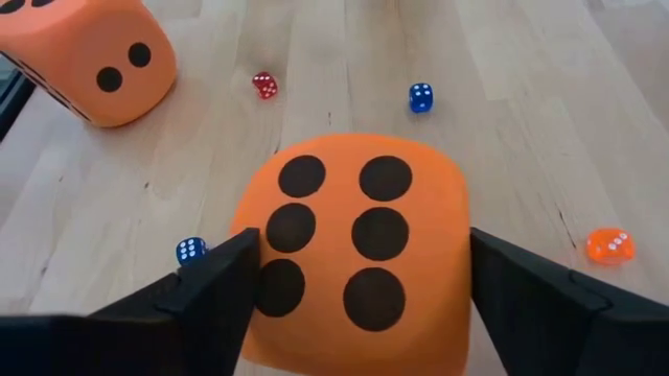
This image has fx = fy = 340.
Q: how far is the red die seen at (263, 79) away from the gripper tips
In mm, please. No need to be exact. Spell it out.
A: One hundred eighty-three millimetres
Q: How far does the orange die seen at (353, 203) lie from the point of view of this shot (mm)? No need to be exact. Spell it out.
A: One hundred four millimetres
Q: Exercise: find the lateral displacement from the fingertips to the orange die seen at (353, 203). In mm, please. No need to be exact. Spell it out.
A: Left: four millimetres
